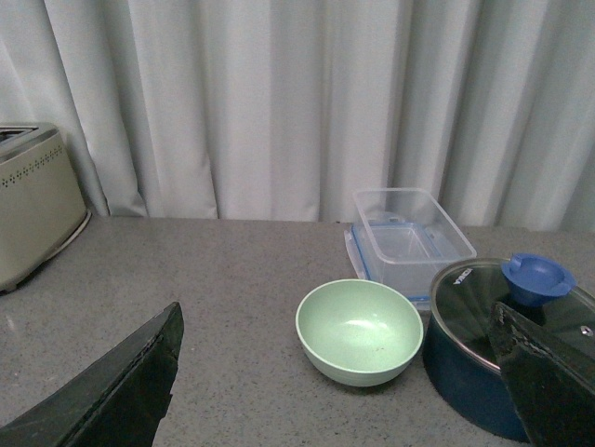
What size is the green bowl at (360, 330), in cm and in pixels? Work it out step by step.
Physical size ≈ 12.7 cm
Opposite edges: (297, 332), (422, 332)
Size in pixels = 422 - 297 = 125 px
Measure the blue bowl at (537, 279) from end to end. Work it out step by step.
Physical size ≈ 5.1 cm
Opposite edges: (509, 287), (561, 266)
Size in pixels = √((561 - 509)² + (287 - 266)²) = 56 px
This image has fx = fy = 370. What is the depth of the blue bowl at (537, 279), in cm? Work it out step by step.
Distance = focal length × physical size / size in pixels = 370 × 5.1 / 56 = 33.7 cm
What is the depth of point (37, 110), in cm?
60.0
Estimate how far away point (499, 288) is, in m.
0.406
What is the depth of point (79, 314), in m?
0.486
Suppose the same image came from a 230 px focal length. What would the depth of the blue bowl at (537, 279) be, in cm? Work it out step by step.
Distance = focal length × physical size / size in pixels = 230 × 5.1 / 56 = 20.9 cm
